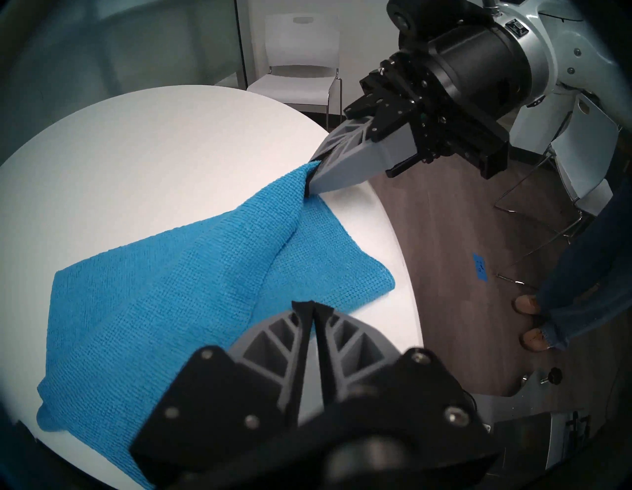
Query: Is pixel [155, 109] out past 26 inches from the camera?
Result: no
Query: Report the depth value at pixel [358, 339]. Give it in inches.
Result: The camera is 3.4 inches from pixel [358, 339].
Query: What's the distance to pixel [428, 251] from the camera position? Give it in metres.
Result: Looks like 1.103 metres.
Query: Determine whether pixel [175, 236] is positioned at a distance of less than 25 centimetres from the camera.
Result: yes
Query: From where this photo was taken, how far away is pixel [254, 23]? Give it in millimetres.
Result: Its depth is about 1315 millimetres.
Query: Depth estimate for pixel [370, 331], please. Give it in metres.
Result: It's 0.089 metres away.
